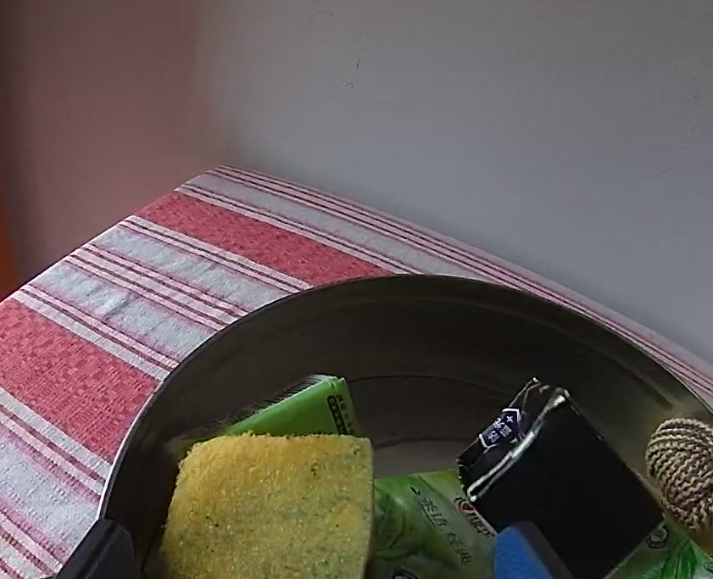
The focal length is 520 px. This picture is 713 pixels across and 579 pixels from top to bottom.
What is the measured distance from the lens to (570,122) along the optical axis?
0.36 metres

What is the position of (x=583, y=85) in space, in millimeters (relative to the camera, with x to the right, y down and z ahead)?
(170, -159, 345)

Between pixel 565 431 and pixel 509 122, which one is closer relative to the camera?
pixel 565 431

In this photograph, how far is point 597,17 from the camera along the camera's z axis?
0.32 metres

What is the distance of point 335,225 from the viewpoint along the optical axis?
1.341ft

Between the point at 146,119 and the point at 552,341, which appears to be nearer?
the point at 552,341

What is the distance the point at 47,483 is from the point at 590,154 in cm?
40.8

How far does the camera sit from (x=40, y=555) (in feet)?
0.50

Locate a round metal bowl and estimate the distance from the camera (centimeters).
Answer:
(476, 309), 24.3 centimeters

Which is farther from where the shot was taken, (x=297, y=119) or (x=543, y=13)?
(x=297, y=119)

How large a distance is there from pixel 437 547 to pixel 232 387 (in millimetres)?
93

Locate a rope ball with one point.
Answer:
(698, 474)

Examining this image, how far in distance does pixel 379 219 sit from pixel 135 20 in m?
0.32

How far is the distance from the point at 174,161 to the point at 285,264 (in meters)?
0.25

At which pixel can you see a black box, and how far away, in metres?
(560, 480), 0.146 metres

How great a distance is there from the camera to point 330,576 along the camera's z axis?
10.7 cm

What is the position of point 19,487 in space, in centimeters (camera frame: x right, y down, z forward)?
(-14.2, 7.9, 17.5)

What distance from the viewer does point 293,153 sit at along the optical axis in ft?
1.53

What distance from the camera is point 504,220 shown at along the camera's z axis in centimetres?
42.3

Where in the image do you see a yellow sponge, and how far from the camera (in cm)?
(263, 557), 11.2 cm

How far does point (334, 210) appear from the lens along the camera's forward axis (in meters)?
0.43
